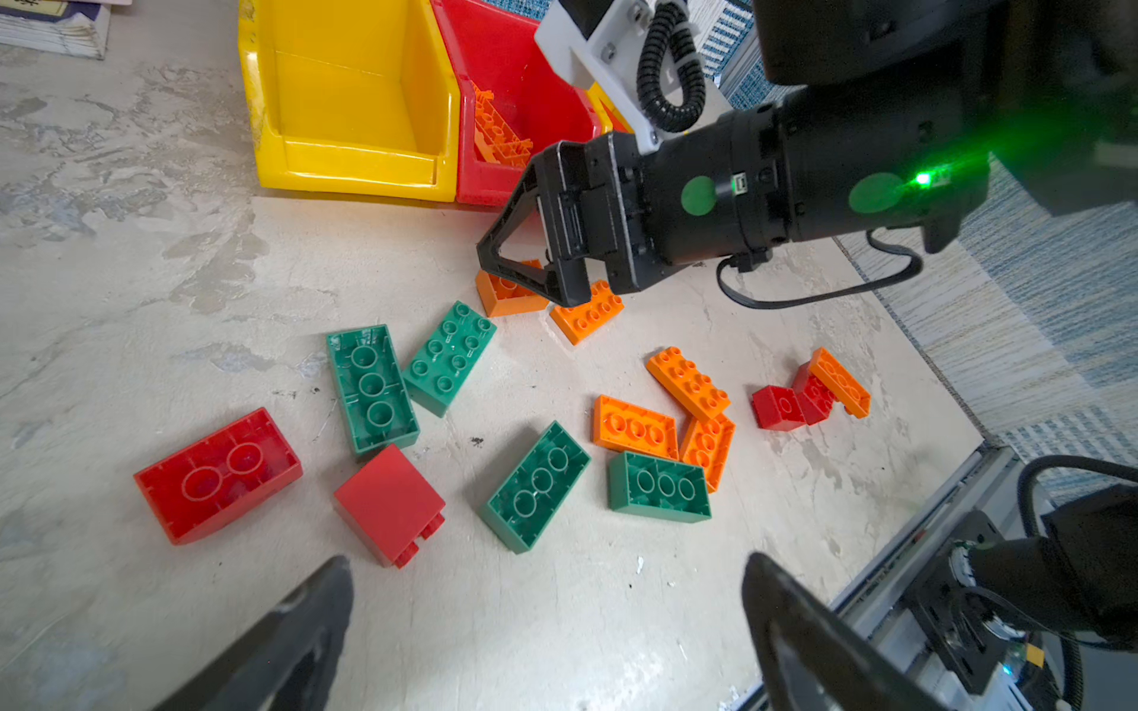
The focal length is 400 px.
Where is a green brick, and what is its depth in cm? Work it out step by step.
Position in the image: (523, 505)
Opposite edges: (498, 537), (576, 443)
Size in the image = √((576 − 498)² + (537 − 443)²) = 122 px
Actual size ≈ 6.8 cm
Distance from the camera = focal length × actual size ÷ size in the image = 400 × 6.8 ÷ 122 = 22.3 cm
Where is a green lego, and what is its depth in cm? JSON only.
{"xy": [654, 487], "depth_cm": 25.3}
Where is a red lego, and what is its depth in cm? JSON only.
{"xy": [207, 484], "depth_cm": 16.6}
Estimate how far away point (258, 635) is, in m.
0.067
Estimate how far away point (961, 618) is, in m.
0.322
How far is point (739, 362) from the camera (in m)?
0.387
